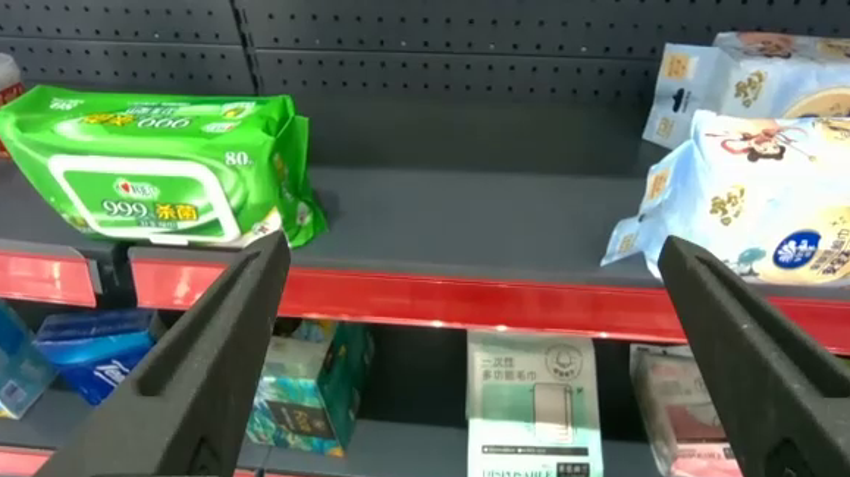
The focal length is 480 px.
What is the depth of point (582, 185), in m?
0.438
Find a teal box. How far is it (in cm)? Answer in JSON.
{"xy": [306, 402], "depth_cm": 56.5}
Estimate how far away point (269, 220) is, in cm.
35.4
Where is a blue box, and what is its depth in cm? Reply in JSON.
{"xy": [12, 373], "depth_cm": 67.8}
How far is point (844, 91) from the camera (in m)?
0.380
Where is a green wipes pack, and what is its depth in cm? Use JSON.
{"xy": [166, 169], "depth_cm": 31.6}
